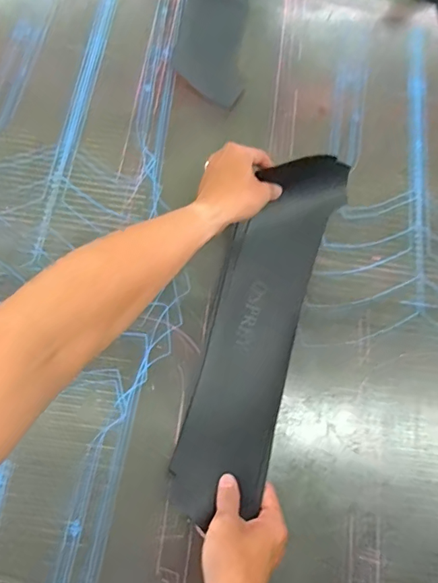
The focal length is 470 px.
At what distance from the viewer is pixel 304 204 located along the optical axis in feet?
2.049

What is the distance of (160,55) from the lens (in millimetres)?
716

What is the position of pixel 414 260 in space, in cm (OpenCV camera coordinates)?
(26.3, -4.1, 63.0)

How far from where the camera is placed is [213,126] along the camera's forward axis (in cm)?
68.3

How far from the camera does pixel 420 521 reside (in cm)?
52.4

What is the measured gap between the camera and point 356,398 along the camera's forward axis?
1.852 feet

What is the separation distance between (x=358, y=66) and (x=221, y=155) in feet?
1.085

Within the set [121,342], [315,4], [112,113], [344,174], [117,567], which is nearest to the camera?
[117,567]

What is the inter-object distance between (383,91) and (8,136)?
1.833 feet

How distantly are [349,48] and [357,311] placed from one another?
0.436 m

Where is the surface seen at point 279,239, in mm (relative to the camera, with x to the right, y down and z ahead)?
(80, -68, 616)

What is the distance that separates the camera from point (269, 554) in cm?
43.3

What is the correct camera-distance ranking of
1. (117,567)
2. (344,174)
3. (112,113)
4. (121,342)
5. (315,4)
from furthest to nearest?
(315,4)
(112,113)
(344,174)
(121,342)
(117,567)

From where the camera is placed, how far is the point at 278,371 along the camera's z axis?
56.1 cm

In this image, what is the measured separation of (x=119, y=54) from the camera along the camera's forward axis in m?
0.715

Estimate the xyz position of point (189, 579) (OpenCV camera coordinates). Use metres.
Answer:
(-0.031, 0.302, 0.492)

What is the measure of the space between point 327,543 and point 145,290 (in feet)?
1.131

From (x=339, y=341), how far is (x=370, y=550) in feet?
0.761

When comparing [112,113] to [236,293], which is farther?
[112,113]

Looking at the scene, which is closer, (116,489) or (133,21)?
(116,489)

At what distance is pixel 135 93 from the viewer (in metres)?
0.694

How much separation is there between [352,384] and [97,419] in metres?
0.306

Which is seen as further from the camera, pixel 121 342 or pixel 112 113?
pixel 112 113
